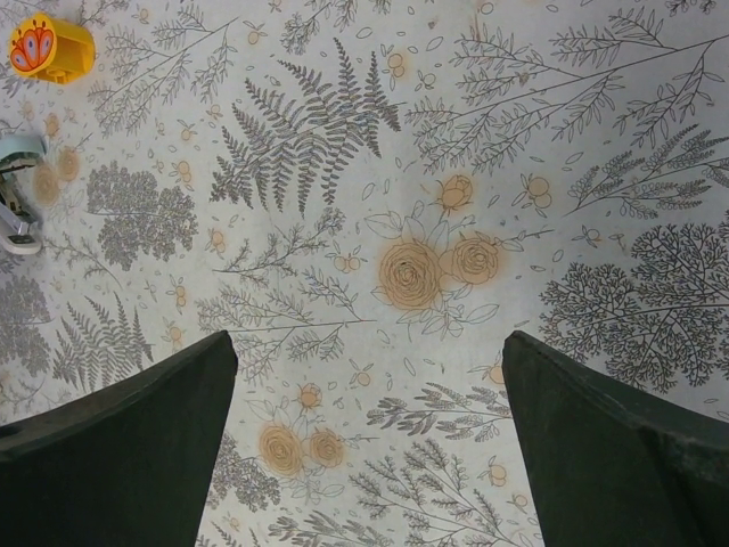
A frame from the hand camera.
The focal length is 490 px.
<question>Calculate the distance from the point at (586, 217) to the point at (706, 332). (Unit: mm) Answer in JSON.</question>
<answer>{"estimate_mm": 78}</answer>
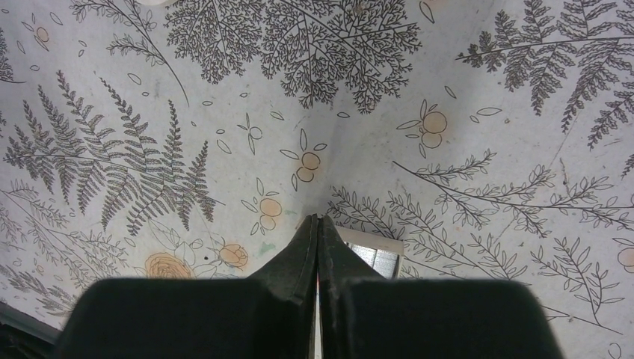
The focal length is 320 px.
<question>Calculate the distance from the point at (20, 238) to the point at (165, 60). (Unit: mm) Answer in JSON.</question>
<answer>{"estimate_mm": 200}</answer>
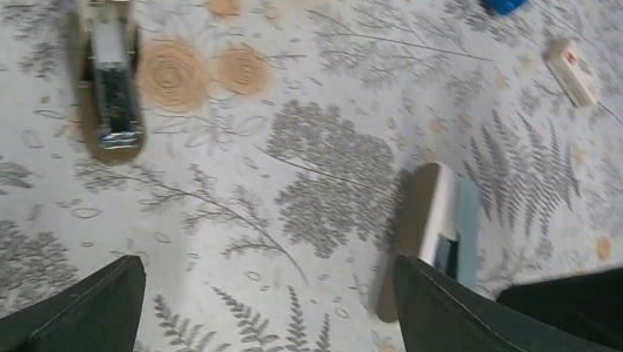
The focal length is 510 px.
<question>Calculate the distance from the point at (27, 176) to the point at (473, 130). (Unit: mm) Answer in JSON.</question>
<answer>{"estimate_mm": 293}</answer>
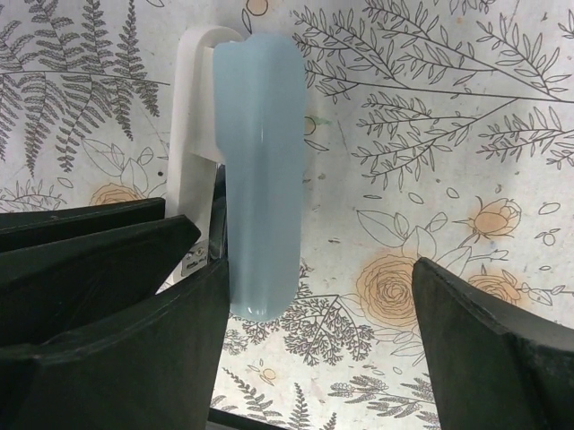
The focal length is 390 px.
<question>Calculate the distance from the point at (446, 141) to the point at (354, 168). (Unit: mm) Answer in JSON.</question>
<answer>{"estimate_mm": 40}</answer>
